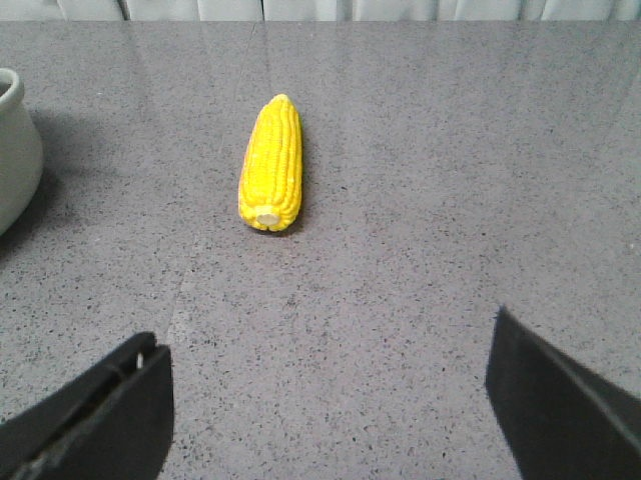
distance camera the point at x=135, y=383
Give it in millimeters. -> 97 millimeters
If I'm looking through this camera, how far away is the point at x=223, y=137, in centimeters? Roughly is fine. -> 51 centimeters
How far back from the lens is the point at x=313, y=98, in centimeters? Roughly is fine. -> 56 centimeters
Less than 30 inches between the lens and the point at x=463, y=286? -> yes
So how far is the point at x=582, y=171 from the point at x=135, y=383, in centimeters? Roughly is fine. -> 47 centimeters
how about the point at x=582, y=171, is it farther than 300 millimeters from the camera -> yes
